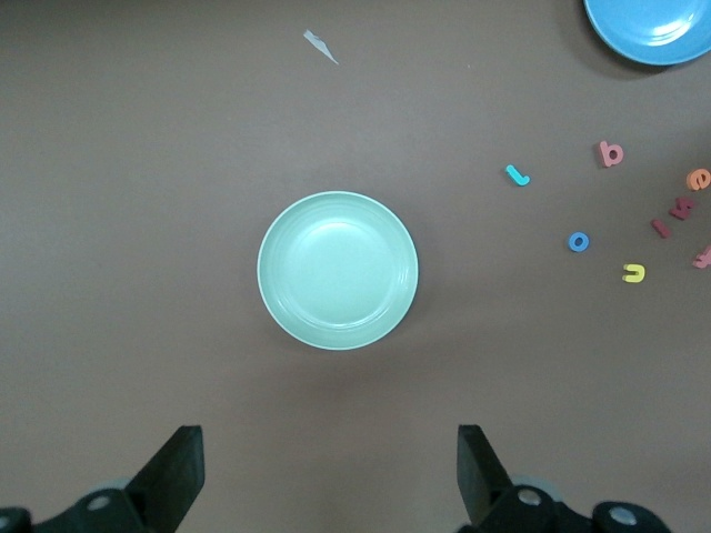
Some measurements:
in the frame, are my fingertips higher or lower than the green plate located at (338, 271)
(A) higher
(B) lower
B
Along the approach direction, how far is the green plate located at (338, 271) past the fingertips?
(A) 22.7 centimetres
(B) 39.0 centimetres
B
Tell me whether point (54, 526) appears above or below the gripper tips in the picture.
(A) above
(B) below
B
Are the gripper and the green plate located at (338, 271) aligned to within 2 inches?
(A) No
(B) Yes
B
